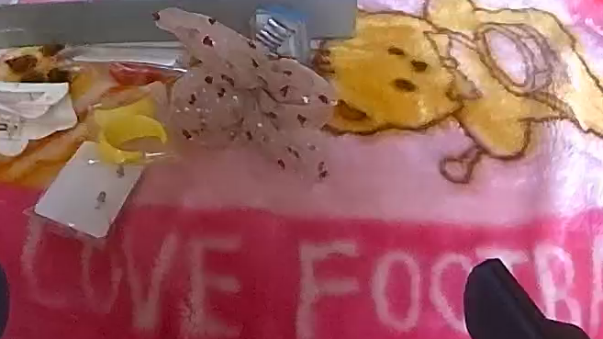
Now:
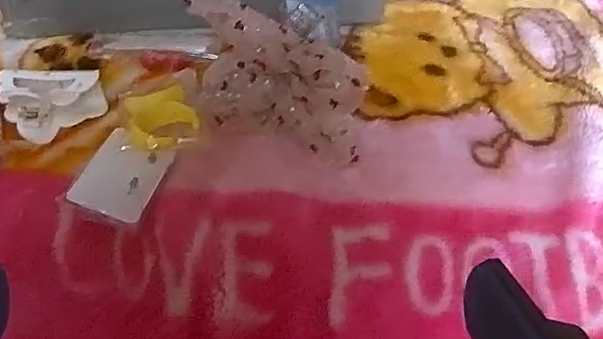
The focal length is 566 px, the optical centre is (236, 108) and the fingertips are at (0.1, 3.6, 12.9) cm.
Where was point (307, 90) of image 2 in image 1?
[274, 106]
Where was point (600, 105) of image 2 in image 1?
[571, 120]
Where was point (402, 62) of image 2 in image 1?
[372, 76]
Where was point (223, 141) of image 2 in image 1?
[192, 156]
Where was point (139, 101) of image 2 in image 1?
[108, 114]
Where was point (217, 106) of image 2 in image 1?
[186, 120]
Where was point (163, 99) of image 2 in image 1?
[132, 113]
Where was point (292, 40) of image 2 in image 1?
[260, 56]
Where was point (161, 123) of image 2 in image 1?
[130, 137]
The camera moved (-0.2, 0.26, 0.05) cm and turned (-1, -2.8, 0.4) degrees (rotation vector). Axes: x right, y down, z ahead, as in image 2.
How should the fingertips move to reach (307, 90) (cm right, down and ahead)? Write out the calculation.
Same point in image 1: (274, 106)
Lens distortion: small
Corrected for the turn = (274, 106) rotated by (1, 2.8, -0.4) degrees = (302, 96)
Parallax in y = 96 − 90 = 6 px, too small to triangulate
Depth ≈ 26.9 cm
Right of the camera = (x − centre x) × depth / focal length = (307 − 236) × 26.9 / 566 = 3.4 cm
Down from the camera = (y − centre y) × depth / focal length = (90 − 108) × 26.9 / 566 = -0.9 cm
Offset = (right, down, depth) − fingertips = (3.4, -0.9, 26.9) − (0.1, 3.6, 12.9) = (3.3, -4.5, 14.0) cm
Is that point where the fingertips would close? no
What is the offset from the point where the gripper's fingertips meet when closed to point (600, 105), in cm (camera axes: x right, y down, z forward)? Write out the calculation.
Same point in image 1: (571, 120)
Lens distortion: too large to triangulate
Depth ≈ 28.6 cm
Right of the camera ≈ 21.7 cm
Down from the camera ≈ -0.2 cm
Offset = (right, down, depth) − fingertips = (21.7, -0.2, 28.6) − (0.1, 3.6, 12.9) = (21.6, -3.8, 15.7) cm
Is that point where the fingertips would close? no
